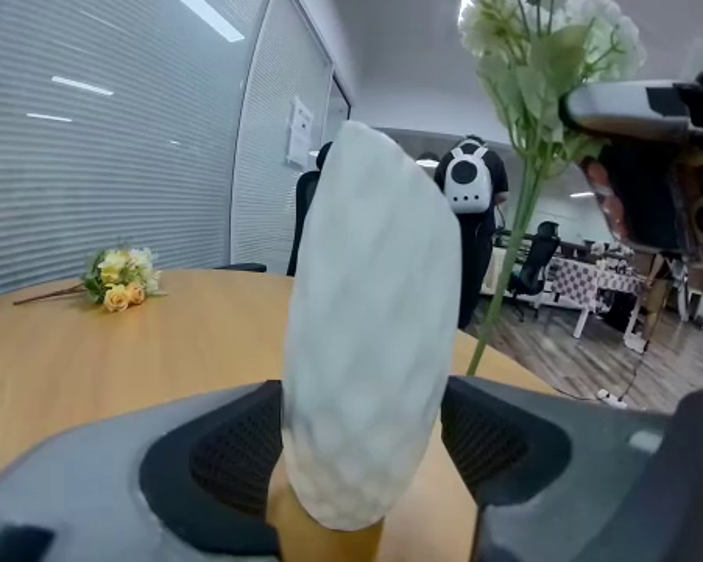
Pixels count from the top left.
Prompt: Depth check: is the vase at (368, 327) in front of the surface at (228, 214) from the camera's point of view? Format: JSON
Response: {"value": true}

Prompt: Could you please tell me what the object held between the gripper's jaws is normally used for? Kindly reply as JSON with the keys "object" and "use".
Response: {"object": "vase", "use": "holding and displaying flowers"}

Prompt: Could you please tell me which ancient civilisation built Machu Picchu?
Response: Machu Picchu was built by the Inca civilisation.

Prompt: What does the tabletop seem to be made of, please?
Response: Wood, or a wood-look material.

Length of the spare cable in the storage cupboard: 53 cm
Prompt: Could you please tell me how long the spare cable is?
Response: It is 53 cm long.

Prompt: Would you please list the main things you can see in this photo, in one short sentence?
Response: I can see a white textured object in a gripper, some flowers, a round-edged table, office chairs, a person and window blinds.

